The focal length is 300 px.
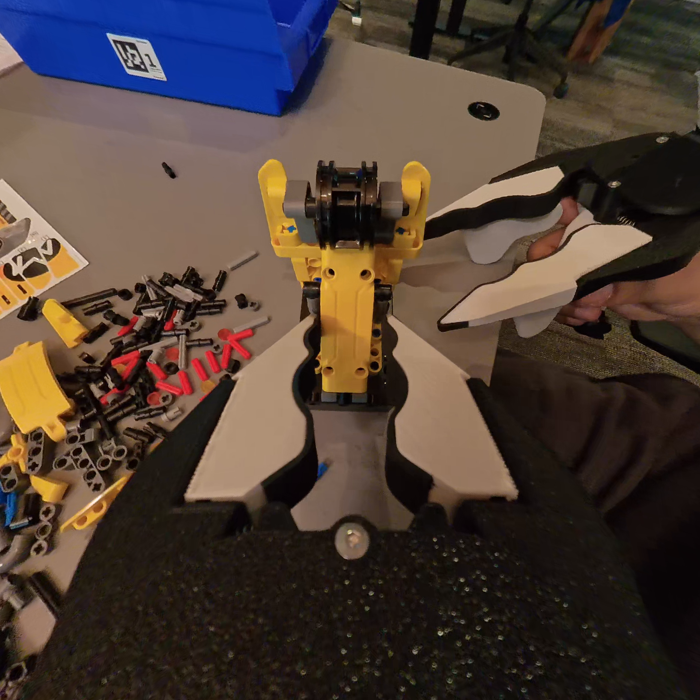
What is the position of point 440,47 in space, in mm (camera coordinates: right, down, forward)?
(564, -1870, 1846)

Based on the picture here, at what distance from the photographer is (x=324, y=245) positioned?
128 millimetres

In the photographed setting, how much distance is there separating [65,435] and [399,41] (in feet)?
8.65

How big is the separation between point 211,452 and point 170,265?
205 millimetres

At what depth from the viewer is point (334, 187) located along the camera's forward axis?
11.6cm

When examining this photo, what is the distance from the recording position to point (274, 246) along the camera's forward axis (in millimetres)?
141

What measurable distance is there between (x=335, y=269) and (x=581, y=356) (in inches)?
47.53

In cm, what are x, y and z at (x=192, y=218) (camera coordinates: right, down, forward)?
(-12.7, -10.7, 24.6)

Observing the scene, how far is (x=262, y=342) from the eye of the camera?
0.20 m

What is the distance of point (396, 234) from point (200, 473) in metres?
0.12

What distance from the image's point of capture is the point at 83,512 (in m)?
0.15

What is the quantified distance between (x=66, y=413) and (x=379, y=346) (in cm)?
18.2

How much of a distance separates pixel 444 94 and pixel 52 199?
39.4cm

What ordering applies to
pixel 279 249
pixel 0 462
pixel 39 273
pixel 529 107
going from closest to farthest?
pixel 279 249
pixel 0 462
pixel 39 273
pixel 529 107

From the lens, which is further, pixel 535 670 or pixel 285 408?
pixel 285 408

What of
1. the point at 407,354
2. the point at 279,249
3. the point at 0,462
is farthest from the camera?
the point at 0,462

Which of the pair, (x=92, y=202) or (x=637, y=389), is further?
(x=637, y=389)

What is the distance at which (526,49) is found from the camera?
1608mm

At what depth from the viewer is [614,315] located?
1096mm

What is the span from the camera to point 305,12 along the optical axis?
0.29 m

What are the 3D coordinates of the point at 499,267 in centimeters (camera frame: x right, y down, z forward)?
(11.9, -6.6, 23.9)

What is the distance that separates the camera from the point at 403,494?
0.07 m

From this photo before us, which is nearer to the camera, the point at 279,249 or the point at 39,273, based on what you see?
the point at 279,249
